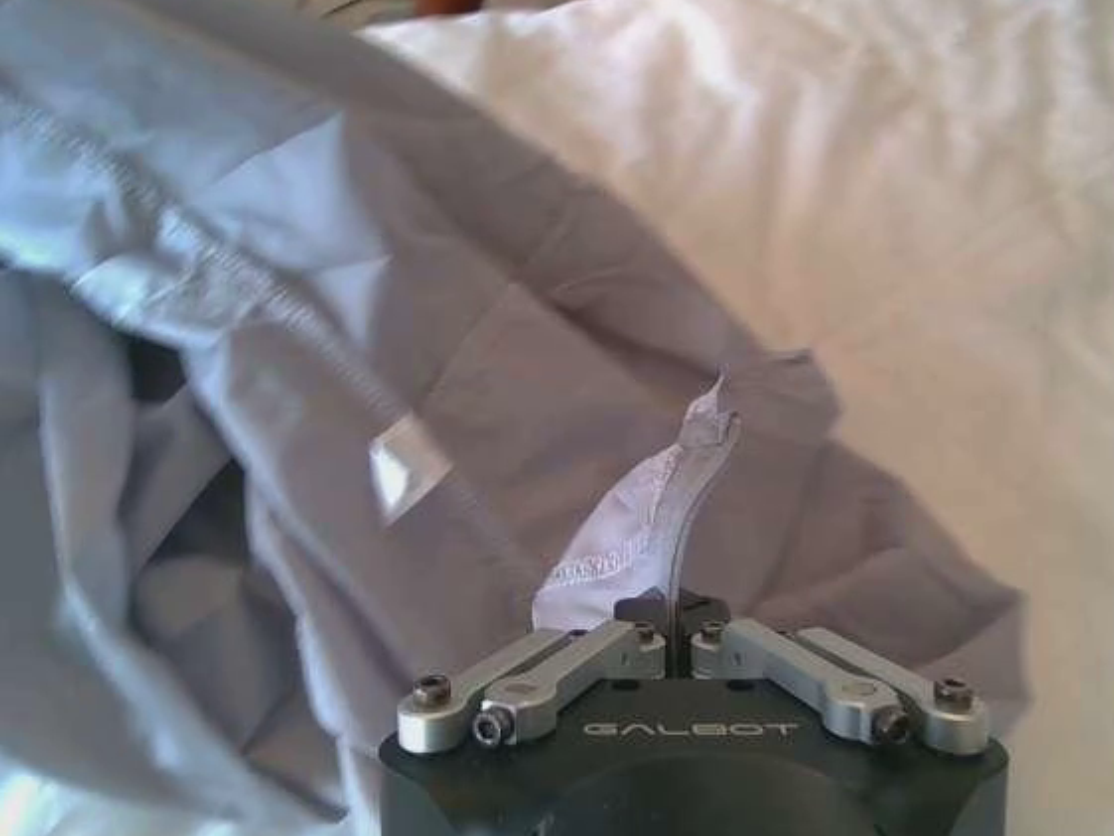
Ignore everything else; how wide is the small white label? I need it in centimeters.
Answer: 2.5 centimetres
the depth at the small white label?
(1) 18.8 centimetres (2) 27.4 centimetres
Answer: (2) 27.4 centimetres
